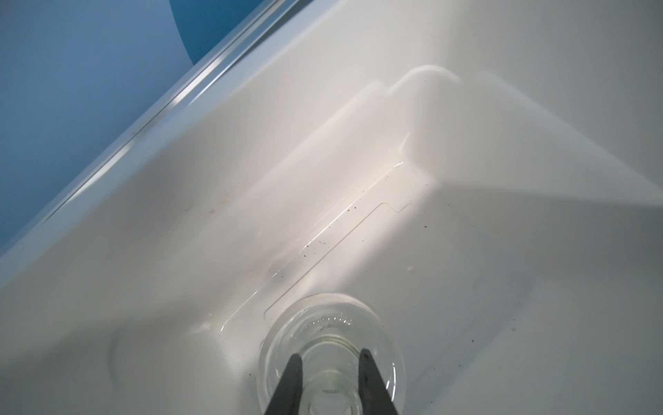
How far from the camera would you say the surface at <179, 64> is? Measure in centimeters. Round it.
I'd say 23 cm.

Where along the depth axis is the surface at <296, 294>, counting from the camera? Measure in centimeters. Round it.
Around 23 cm.

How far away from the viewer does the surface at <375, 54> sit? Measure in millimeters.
I'd estimate 127 mm.

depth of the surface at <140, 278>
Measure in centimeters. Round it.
14 cm, roughly.

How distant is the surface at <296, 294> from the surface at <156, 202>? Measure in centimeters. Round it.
Just about 14 cm.

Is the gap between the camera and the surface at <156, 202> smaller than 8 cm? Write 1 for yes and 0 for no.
0

